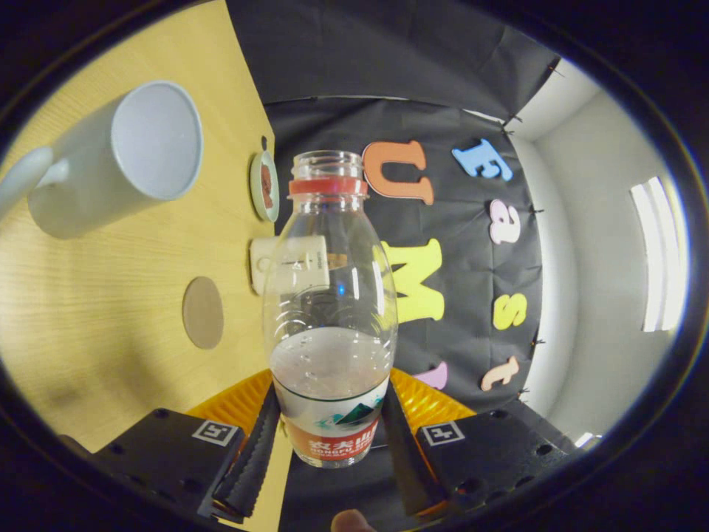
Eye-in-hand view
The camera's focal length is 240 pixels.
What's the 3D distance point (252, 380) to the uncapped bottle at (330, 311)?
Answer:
about 3.0 inches
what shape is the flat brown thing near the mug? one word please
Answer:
round
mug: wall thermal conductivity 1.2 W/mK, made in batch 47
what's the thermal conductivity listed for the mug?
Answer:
1.2 W/mK
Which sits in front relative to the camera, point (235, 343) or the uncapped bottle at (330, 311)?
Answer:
the uncapped bottle at (330, 311)
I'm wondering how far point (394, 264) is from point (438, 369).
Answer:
about 21.6 inches
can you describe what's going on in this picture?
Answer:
a gripper is holding a clear plastic bottle with no cap and a red ring at its neck. there's a pale mug, a flat brown disc and a few other things on a wooden table beside it. colourful letters are stuck on a dark fabric backdrop.
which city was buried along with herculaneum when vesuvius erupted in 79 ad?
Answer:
pompeii was buried in that eruption too.
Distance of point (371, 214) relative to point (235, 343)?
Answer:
about 27.0 inches
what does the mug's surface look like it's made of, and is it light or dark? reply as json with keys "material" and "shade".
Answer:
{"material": "wood", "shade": "light"}
